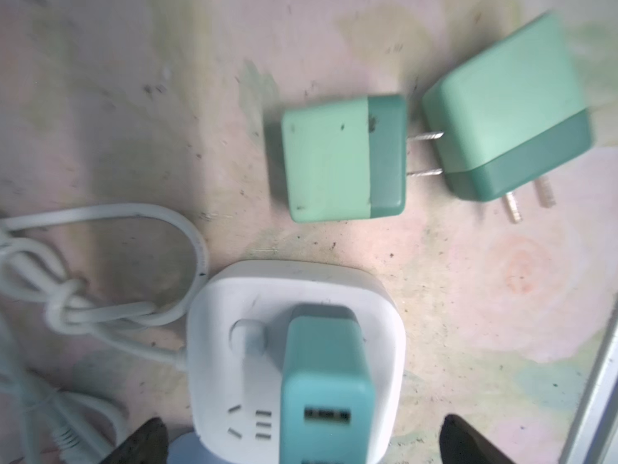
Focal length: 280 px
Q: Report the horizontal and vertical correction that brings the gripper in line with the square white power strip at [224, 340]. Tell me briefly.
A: It needs 3.3cm to the left and 0.6cm up.
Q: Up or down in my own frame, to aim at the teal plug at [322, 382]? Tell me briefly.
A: Camera frame says up.
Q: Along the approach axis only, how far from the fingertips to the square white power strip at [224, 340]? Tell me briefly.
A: Estimated 3.0cm.
